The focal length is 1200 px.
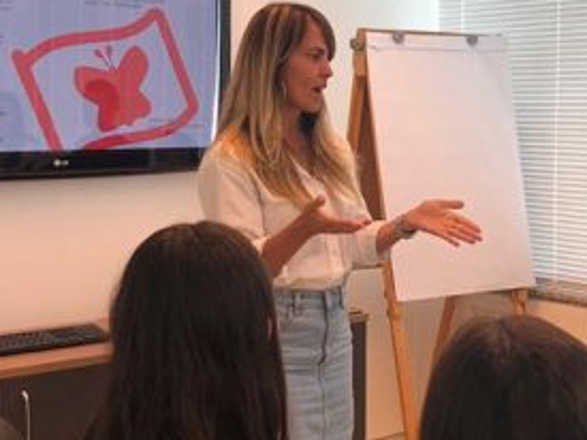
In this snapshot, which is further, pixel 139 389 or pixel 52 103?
pixel 52 103

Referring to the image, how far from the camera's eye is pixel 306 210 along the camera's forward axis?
238cm

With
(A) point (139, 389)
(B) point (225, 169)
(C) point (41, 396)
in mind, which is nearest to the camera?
(A) point (139, 389)

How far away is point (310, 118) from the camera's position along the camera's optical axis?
2760mm

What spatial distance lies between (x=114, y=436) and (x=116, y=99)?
2456mm

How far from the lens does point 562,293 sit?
14.1ft

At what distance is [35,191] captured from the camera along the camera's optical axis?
3.74 metres

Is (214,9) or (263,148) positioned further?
(214,9)

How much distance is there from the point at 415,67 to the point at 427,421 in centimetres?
324

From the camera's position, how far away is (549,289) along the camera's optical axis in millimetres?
4365

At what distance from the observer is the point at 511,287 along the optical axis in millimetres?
4270

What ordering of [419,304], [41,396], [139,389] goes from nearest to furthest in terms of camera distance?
[139,389] → [41,396] → [419,304]

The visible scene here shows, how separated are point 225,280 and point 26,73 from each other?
2.30 m

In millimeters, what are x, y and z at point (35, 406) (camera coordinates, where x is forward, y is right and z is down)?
(3160, -664, 485)

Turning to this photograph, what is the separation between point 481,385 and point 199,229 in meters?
0.62

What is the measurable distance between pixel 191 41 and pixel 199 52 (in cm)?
5

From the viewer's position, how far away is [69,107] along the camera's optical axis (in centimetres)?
369

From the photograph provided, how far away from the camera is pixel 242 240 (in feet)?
5.04

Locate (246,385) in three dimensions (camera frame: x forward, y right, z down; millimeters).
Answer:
(1444, -56, 199)

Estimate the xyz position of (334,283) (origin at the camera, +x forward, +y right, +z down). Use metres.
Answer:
(2.64, 0.09, 0.14)

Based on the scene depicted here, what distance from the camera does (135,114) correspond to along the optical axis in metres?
3.83

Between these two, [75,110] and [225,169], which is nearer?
[225,169]

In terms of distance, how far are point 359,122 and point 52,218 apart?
1064 millimetres
